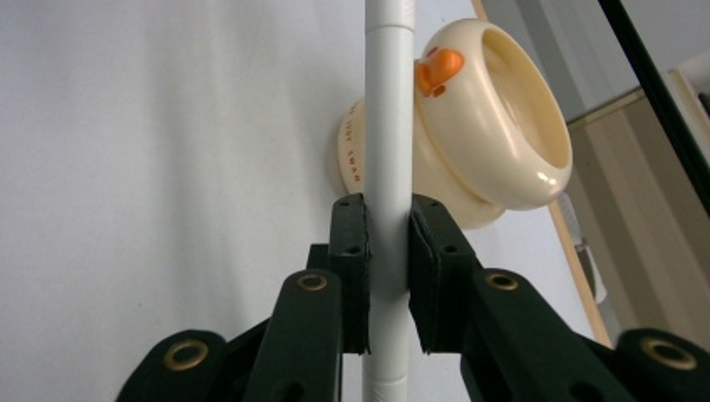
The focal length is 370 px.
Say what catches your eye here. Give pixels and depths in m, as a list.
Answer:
- white pen [389, 126]: 0.090 m
- cup [488, 136]: 0.150 m

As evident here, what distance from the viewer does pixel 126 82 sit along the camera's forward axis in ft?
0.513

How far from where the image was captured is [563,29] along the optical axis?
53.74 inches

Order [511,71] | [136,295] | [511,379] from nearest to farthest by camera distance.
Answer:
1. [511,379]
2. [136,295]
3. [511,71]

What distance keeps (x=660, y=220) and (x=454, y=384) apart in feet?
4.473

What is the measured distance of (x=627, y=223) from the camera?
4.142 feet

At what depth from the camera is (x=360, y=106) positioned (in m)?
0.210

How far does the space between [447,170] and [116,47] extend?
15.7 centimetres

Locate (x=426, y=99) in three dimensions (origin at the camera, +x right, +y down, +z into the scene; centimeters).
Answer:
(3.2, -4.4, 16.0)

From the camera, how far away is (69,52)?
14.6cm

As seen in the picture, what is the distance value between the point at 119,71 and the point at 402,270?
0.150 meters

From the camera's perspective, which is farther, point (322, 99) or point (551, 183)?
point (322, 99)

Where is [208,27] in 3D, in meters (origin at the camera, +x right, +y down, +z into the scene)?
(-0.079, -0.093, 0.195)

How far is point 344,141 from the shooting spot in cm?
20.4

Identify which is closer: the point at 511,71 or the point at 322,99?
the point at 511,71

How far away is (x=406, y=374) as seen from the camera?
10.2 cm

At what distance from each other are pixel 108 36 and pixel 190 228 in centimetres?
9.3

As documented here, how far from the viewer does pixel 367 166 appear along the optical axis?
9.4cm
